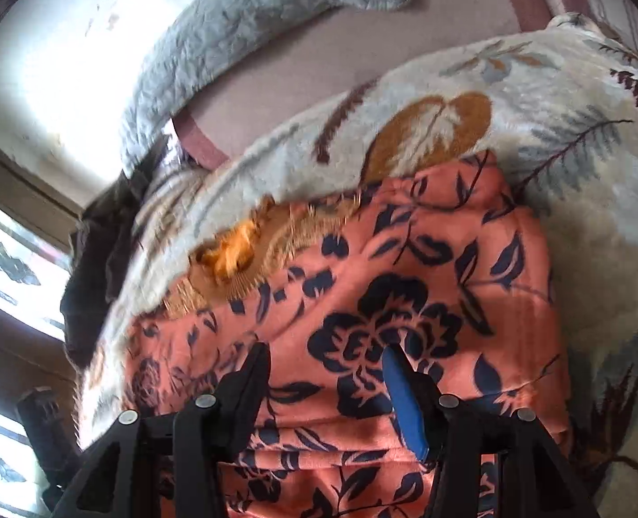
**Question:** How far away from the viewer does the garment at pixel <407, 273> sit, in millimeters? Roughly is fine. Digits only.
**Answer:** 141

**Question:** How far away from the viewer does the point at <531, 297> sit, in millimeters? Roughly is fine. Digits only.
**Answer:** 97

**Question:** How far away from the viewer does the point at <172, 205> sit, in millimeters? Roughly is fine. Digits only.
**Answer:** 519

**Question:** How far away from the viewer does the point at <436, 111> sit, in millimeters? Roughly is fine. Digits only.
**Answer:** 234

